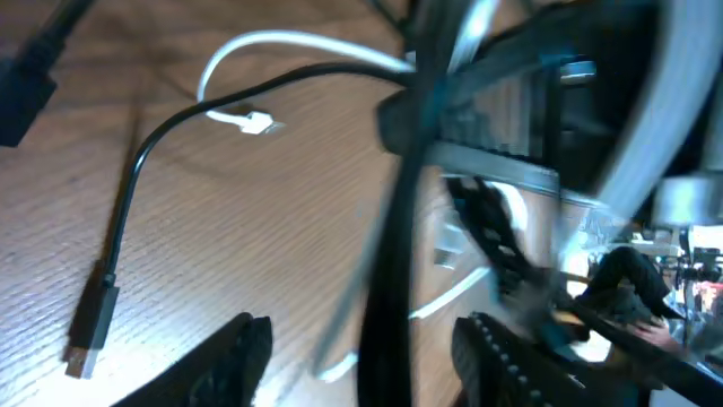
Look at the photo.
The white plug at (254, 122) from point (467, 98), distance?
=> Roughly 155 mm.
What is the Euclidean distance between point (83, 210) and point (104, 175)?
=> Roughly 19 mm.
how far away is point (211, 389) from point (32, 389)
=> Roughly 154 mm.
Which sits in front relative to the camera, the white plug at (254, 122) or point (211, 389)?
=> Point (211, 389).
